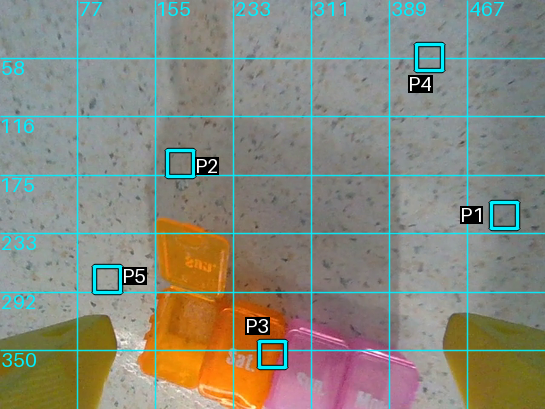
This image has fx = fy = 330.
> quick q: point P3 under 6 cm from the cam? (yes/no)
no
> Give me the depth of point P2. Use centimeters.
16.8 cm
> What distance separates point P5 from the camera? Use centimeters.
16.7 cm
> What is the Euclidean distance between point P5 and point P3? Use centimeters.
9.2 cm
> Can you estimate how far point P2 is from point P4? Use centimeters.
13.5 cm
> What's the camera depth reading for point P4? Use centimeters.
16.4 cm
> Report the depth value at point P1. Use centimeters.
15.8 cm
